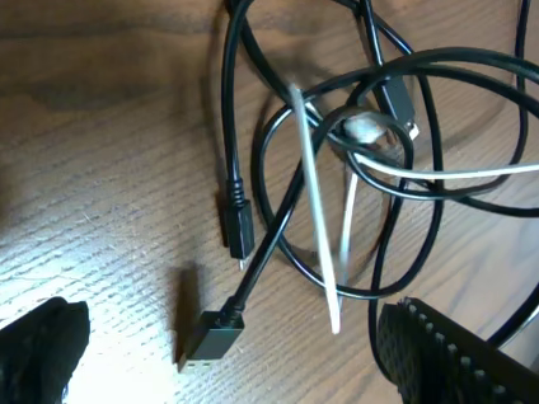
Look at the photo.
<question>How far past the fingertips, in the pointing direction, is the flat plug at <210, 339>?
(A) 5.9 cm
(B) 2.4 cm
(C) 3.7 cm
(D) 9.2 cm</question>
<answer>C</answer>
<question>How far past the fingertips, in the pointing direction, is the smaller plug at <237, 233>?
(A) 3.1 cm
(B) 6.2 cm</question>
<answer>B</answer>
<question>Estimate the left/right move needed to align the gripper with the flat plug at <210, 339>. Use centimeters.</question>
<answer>Left 0.9 cm.</answer>
